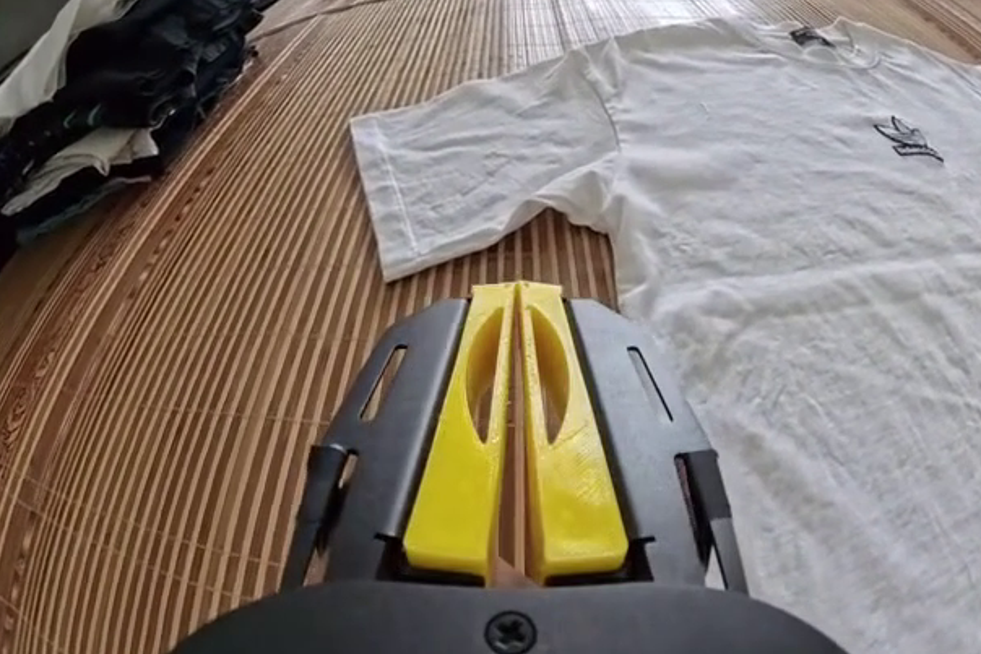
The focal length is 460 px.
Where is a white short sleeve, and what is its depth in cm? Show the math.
Location: (463, 171)
Endpoints: (366, 194), (614, 132)
Span in the image = √((614 - 366)² + (194 - 132)²) = 256 px
Physical span ≈ 23.7 cm
Depth = focal length · physical span / span in the image = 460 · 23.7 / 256 = 42.6 cm
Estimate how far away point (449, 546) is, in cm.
6.4
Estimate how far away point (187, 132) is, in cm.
56.1
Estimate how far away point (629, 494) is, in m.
0.070
